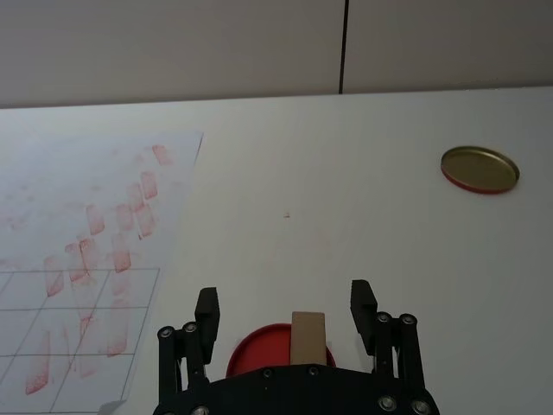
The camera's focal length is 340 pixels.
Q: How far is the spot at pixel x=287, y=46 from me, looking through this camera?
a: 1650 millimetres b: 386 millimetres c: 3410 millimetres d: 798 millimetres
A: b
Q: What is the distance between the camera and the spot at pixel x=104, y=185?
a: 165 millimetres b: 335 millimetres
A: b
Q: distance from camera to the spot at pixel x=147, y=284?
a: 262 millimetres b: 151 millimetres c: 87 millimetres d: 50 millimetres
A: a
